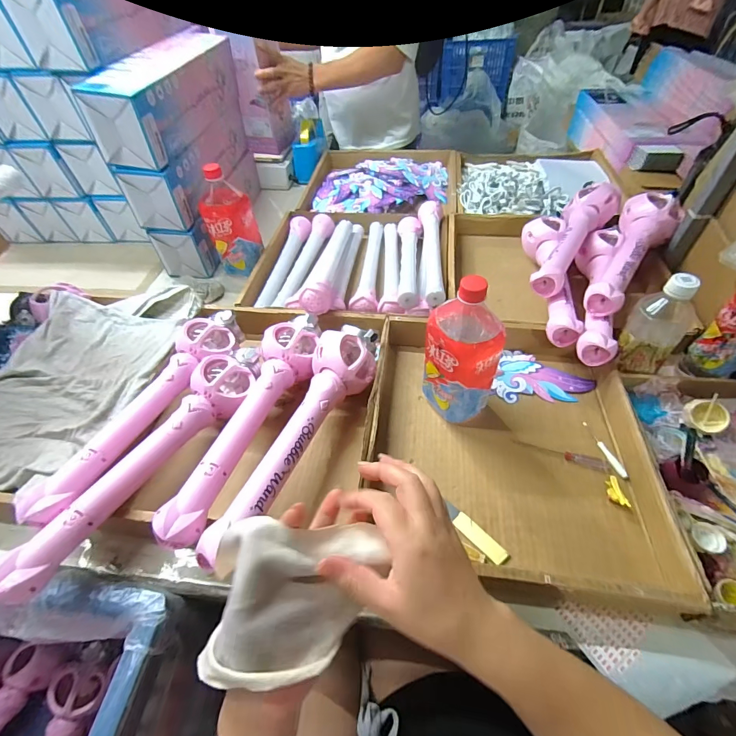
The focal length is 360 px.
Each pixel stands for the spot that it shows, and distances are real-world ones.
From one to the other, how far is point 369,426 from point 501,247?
55.1 centimetres

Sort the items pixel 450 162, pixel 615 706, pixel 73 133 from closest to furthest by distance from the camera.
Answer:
pixel 615 706, pixel 73 133, pixel 450 162

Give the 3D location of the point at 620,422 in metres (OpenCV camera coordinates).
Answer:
(0.345, 0.074, 0.496)

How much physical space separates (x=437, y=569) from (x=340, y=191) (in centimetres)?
91.9

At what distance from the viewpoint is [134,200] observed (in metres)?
0.68

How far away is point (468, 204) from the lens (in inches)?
33.37

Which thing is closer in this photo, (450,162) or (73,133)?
(73,133)

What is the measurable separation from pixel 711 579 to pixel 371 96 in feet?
4.22

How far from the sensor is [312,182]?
0.97 metres

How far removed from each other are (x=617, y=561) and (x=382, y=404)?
0.34m

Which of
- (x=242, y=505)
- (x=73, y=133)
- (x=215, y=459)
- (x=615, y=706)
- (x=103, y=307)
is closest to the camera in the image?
(x=615, y=706)

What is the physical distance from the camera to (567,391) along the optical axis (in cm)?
56.0

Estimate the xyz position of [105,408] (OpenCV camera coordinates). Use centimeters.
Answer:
(-38.6, 6.0, 53.2)

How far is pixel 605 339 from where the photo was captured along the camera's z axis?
0.50 meters

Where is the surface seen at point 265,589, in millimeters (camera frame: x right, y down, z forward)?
(-72, 157, 256)

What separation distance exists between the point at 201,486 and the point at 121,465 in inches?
4.29

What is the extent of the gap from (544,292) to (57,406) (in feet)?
2.50

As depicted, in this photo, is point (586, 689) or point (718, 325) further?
point (718, 325)

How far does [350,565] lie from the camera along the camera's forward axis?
0.26 meters

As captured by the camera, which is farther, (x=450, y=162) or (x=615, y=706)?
(x=450, y=162)

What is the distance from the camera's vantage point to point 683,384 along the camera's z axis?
500mm

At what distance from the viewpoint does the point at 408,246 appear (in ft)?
2.47

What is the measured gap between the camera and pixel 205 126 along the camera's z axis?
0.74 m
